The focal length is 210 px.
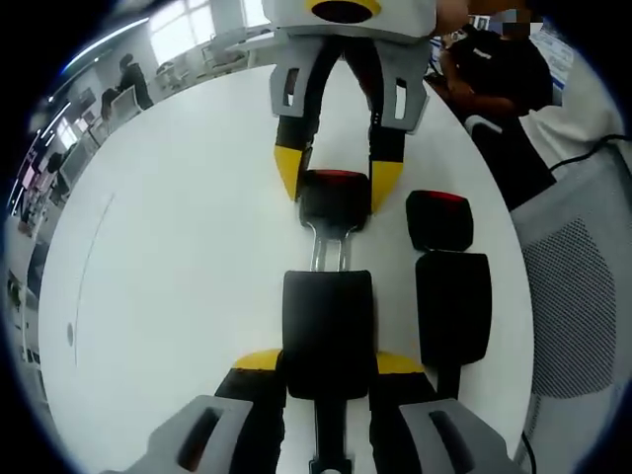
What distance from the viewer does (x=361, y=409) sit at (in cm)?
10.5

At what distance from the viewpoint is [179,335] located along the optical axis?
0.395 feet

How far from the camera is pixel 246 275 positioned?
0.141 m

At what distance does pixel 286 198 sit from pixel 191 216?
93mm

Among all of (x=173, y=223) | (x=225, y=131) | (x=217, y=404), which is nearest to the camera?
(x=217, y=404)

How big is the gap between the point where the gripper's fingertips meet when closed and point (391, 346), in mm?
41

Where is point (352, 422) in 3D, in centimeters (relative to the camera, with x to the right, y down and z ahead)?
(1.9, 11.2, 10.1)

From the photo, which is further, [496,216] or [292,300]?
[496,216]

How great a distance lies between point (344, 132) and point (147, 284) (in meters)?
0.251

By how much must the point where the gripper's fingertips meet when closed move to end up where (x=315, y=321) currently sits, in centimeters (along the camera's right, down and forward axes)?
(-0.7, -2.4, -1.8)

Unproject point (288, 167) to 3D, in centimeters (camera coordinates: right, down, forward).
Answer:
(-2.4, -5.8, 13.7)

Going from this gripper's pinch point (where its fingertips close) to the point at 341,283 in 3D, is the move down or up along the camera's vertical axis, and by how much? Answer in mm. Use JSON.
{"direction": "up", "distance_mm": 42}

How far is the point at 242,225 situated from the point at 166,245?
0.265 ft

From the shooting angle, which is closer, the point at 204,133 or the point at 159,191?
the point at 159,191

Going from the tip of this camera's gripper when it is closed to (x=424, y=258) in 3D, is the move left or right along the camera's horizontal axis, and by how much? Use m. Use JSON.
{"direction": "right", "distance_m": 0.063}

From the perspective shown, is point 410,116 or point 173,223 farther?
point 173,223

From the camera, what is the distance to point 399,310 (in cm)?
13.0

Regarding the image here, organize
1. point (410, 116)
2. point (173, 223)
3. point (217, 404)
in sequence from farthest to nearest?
point (173, 223)
point (410, 116)
point (217, 404)

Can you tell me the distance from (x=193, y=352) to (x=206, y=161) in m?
0.193

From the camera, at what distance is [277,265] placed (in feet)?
0.473

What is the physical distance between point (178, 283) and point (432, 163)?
267 mm

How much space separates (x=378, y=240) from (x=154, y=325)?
19.5 cm

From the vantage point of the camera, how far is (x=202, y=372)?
110 mm

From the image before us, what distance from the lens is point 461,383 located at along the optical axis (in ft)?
0.347

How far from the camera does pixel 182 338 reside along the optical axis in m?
0.120

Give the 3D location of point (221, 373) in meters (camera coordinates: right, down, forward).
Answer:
(-0.069, 0.084, 0.112)

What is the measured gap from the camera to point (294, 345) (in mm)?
94
